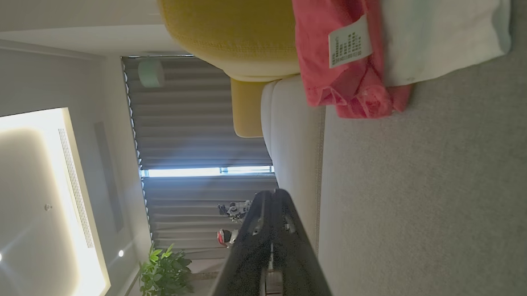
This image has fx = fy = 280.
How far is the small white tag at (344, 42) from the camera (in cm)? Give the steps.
True span ≈ 2.8 cm
Opposite edges: (329, 47), (369, 34)
Apparent span = √((369 - 329)² + (47 - 34)²) = 42 px
Distance from the camera = focal length · true span / apparent span = 280 · 2.8 / 42 = 18.7 cm
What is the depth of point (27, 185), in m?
2.486
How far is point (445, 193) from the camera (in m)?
0.163
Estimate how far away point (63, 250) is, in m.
2.925
